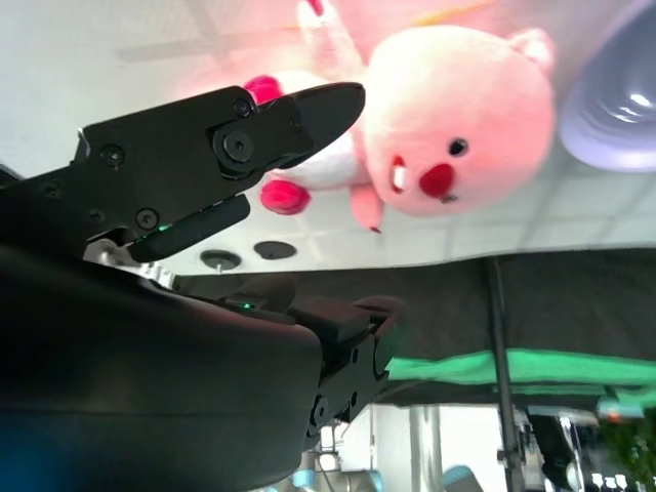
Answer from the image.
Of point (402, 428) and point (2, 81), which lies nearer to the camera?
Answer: Point (2, 81)
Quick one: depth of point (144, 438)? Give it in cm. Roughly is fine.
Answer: 6 cm
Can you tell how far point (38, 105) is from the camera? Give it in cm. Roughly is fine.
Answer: 29 cm
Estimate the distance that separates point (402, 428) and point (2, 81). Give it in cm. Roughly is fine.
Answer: 140 cm
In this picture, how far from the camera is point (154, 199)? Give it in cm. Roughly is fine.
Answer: 7 cm
